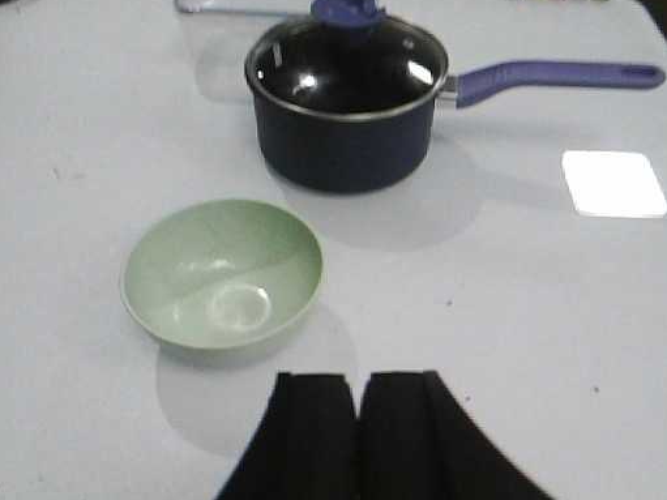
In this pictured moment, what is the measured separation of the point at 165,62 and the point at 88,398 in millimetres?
410

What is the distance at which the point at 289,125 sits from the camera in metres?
0.520

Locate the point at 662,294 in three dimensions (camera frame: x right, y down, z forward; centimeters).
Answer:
(25.4, 3.4, 49.6)

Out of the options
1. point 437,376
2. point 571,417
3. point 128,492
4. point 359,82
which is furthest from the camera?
point 359,82

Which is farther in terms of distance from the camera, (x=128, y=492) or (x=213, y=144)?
(x=213, y=144)

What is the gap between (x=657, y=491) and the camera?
390 millimetres

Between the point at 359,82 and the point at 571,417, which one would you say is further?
the point at 359,82

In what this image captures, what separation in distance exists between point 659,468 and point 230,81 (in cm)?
52.5

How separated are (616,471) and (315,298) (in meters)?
0.216

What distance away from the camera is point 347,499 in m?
0.083

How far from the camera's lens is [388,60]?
0.546 m

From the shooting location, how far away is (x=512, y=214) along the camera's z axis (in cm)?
55.3

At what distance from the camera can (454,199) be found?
0.566 m

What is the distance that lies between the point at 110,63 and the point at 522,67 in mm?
434

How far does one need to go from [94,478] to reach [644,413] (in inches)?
13.86

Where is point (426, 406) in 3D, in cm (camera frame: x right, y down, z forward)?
(1.5, 2.5, 10.5)

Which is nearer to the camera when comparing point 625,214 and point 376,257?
point 376,257

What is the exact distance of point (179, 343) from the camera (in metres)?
0.394

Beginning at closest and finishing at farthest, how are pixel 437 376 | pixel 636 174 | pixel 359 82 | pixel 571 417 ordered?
pixel 437 376 → pixel 571 417 → pixel 359 82 → pixel 636 174

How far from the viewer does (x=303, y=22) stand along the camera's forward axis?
576 millimetres

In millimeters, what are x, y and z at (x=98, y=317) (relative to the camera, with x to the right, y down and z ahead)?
(-171, 49, 473)

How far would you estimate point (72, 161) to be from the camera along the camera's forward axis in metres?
0.590

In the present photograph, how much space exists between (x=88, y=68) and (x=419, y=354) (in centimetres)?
48.0
